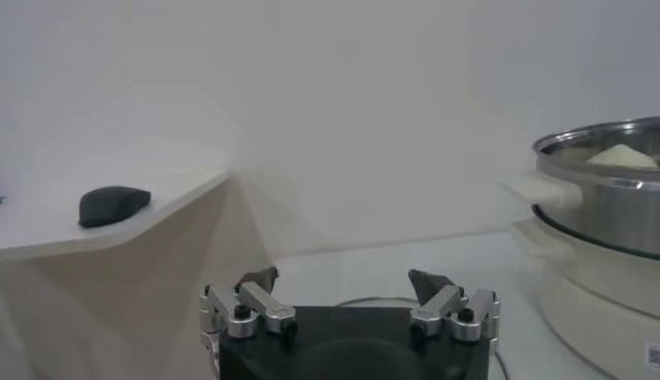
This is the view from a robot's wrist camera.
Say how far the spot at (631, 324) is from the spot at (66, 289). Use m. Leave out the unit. 1.074
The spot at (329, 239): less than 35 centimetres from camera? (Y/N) N
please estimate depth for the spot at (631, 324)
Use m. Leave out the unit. 0.303
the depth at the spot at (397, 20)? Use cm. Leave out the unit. 58.7
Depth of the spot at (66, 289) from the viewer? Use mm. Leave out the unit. 831
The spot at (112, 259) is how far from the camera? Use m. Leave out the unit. 0.790
